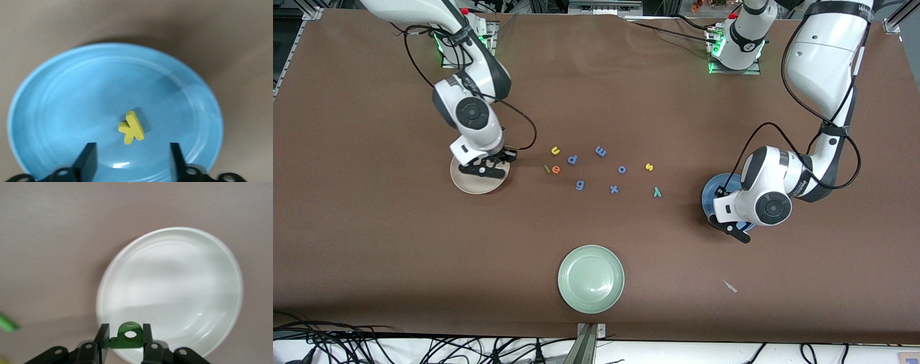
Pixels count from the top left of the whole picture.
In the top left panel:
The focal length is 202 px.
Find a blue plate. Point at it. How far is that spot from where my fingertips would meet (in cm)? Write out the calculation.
Where the fingertips would meet: at (133, 152), depth ≈ 16.4 cm
Blue plate: at (71, 100), depth ≈ 18.7 cm
Forward = object depth - fingertip depth = 18.7 - 16.4 = 2.3 cm
Right of the fingertips ≈ -5.9 cm
Down from the fingertips ≈ -4.0 cm
Straight-line distance = sqrt(forward^2 + right^2 + down^2) = sqrt(2.3^2 + (-5.9)^2 + (-4.0)^2) = 7.5 cm
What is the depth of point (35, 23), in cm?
16.5
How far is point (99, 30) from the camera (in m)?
0.170
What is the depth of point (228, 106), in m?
0.207
